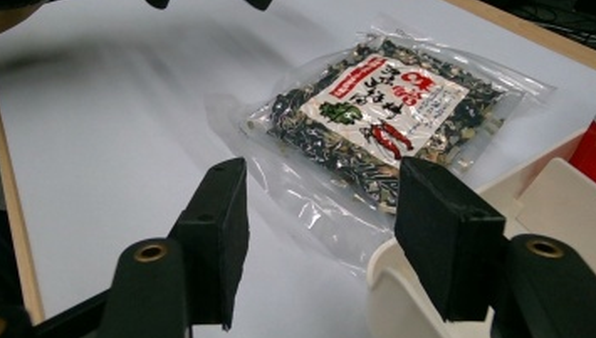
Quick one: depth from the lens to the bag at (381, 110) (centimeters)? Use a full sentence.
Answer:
The camera is separated from the bag at (381, 110) by 30.4 centimeters.
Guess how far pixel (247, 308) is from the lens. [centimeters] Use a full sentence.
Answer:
The distance between the lens and pixel (247, 308) is 22.0 centimeters.
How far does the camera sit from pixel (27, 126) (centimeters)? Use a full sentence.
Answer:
The range from the camera to pixel (27, 126) is 32.7 centimeters.
